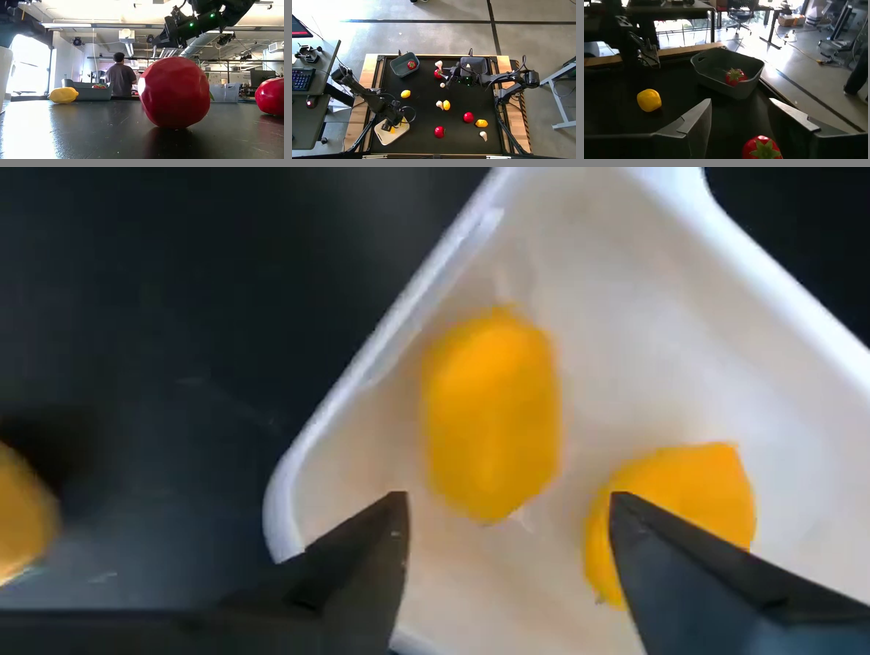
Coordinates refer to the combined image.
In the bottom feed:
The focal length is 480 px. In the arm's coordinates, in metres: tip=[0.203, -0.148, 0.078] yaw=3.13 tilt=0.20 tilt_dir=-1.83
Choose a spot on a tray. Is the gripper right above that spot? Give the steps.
Tray: at (821, 358)
Where the gripper would land: (499, 477)
Offset right in the image ≈ 0.137 m
Offset up in the image ≈ 0.036 m
Image right, in the arm's axes = (cos(yaw), sin(yaw)) = (cos(3.13), sin(3.13)) = (-1.000, 0.012)
Image up, in the arm's axes = (-sin(yaw), cos(yaw)) = (-0.012, -1.000)
Move = offset right × image right + offset up × image up = 0.137 × (-1.000, 0.012) + 0.036 × (-0.012, -1.000) = (-0.137, -0.034) m
Target = tip + move = (0.203, -0.148) + (-0.137, -0.034) = (0.066, -0.182) m
Length of the move = √((-0.137)² + (-0.034)²) = 0.141 m
Lined up (within 0.02 m)? 0.141 ≥ 0.02, so no
